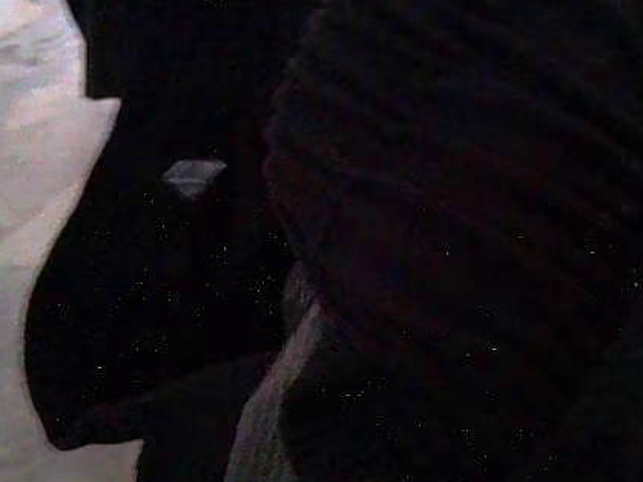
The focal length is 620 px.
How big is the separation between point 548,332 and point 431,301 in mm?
12

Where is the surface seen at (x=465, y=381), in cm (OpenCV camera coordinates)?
(1.5, 1.4, 6.3)

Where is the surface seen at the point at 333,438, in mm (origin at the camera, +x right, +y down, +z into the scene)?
(1, 20, 65)

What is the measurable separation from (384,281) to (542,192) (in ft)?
0.061

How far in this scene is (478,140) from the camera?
2.52 inches

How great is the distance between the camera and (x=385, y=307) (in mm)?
65

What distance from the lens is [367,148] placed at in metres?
0.070

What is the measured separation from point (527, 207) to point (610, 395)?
20 millimetres

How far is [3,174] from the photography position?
90.5 cm

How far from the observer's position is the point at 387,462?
6.3 centimetres

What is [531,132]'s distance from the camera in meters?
0.063

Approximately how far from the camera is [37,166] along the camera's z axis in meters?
0.921

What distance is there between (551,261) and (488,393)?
15 mm

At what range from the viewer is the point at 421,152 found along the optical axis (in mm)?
66

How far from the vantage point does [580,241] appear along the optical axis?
0.063m

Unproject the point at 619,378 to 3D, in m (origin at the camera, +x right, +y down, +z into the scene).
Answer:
(0.029, 0.013, 0.060)
